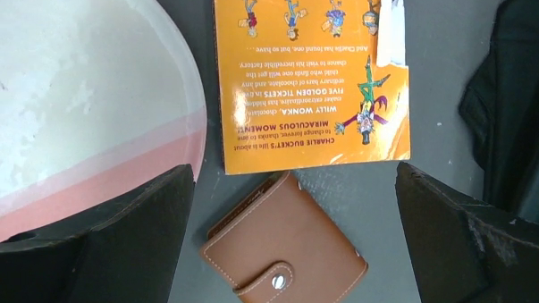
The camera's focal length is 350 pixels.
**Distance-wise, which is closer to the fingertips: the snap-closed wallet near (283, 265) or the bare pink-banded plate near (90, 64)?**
The snap-closed wallet.

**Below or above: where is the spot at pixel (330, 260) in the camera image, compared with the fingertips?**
Below.

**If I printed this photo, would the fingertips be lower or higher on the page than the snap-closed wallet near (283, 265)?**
Higher.

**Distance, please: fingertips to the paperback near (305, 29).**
11.2 cm.

